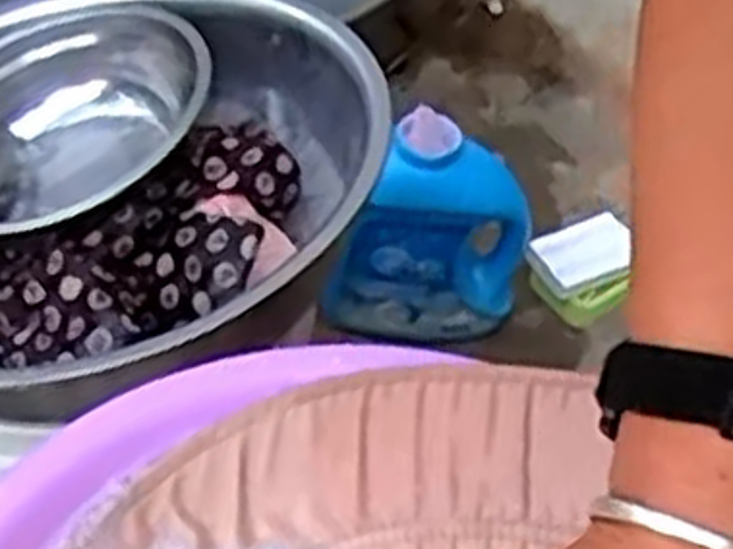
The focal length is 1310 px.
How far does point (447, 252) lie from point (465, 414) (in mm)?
669

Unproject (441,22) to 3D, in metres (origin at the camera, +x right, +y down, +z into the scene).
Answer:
(0.089, -0.299, 1.551)

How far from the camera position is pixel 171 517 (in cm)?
51.7

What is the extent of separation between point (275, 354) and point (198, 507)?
6.9 centimetres

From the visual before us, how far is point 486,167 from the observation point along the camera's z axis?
115.3 centimetres

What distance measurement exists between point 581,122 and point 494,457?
3.190ft

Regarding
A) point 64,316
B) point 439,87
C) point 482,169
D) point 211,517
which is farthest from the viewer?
point 439,87

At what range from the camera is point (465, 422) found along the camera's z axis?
1.742ft

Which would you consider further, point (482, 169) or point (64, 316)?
point (482, 169)

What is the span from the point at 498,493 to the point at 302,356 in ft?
0.319

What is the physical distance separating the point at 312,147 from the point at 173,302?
16.0 cm

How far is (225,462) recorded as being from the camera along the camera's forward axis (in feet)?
1.732

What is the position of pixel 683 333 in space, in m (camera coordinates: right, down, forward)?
(0.094, 0.018, 0.390)

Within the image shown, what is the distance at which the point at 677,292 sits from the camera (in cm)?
38.9

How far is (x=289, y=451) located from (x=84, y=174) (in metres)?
0.412

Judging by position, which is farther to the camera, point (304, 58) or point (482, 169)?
point (482, 169)

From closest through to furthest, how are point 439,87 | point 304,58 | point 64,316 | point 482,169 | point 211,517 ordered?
point 211,517 → point 64,316 → point 304,58 → point 482,169 → point 439,87

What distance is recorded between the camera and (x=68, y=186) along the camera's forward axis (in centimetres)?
88.1

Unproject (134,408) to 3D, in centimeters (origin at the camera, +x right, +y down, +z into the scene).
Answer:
(-9.2, 5.3, 52.1)

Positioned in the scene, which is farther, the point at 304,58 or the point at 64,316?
the point at 304,58

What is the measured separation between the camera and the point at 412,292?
3.969 ft

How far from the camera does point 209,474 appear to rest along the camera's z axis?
525 mm

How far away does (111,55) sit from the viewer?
2.938 ft
